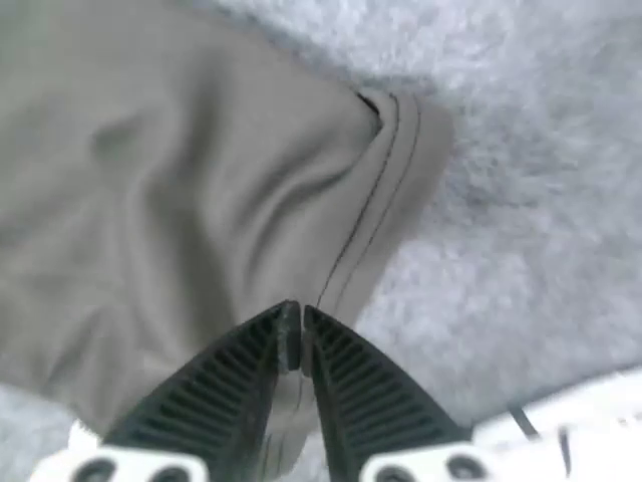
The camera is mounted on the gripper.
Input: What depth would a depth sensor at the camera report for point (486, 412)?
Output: 7.4 in
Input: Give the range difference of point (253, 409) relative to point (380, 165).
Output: -1.6 in
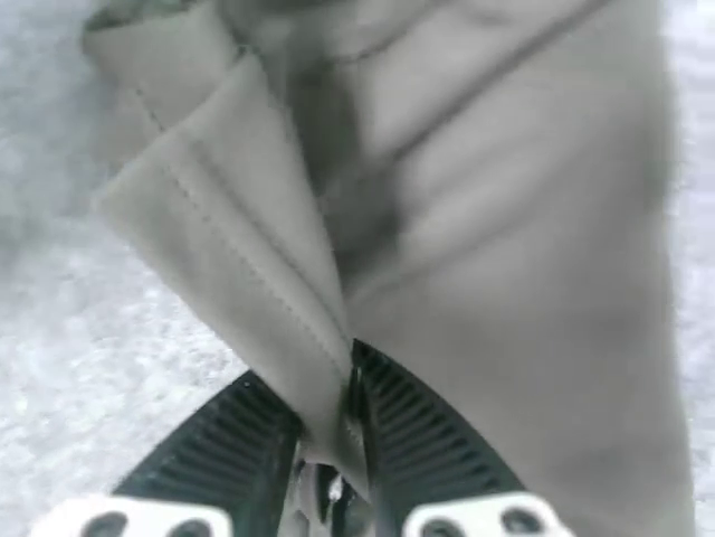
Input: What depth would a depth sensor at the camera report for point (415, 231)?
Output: 6.0 in
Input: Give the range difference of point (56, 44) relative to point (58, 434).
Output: -2.2 in
